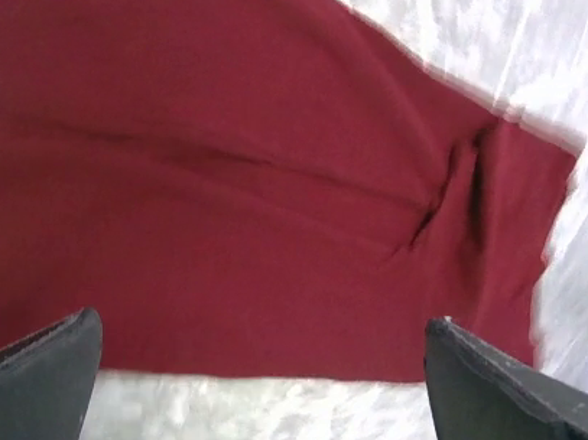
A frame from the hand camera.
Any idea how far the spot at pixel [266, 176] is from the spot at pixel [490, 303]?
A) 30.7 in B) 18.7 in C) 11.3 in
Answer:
C) 11.3 in
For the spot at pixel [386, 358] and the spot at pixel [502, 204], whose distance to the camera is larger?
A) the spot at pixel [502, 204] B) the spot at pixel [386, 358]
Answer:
A) the spot at pixel [502, 204]
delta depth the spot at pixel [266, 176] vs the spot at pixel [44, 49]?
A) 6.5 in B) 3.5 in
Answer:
B) 3.5 in
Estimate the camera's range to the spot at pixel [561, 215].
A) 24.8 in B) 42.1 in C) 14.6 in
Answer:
A) 24.8 in
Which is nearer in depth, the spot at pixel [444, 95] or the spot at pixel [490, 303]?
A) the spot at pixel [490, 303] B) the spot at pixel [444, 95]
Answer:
B) the spot at pixel [444, 95]
